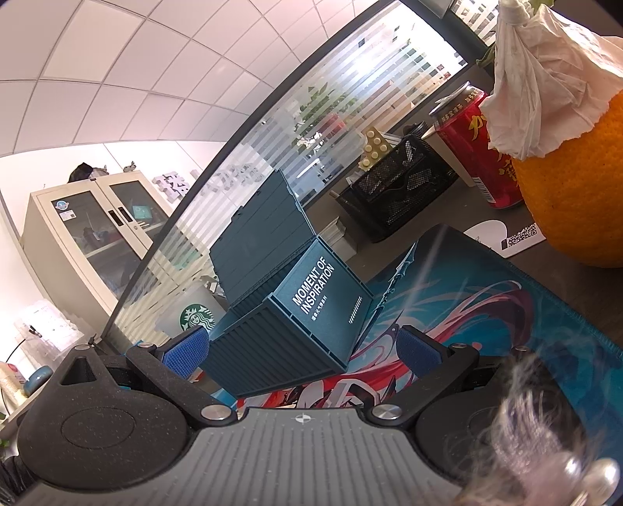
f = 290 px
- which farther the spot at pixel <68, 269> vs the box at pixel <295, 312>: the spot at pixel <68, 269>
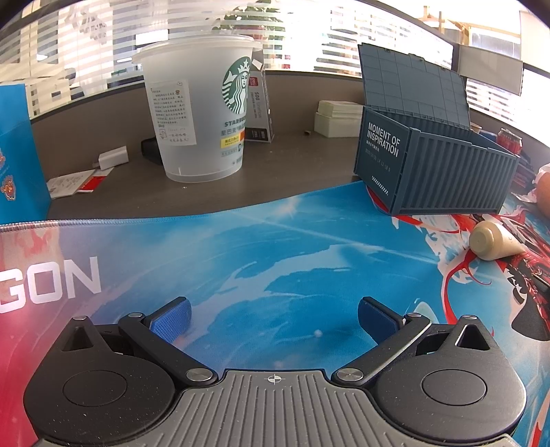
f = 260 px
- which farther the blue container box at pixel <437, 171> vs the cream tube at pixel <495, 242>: the blue container box
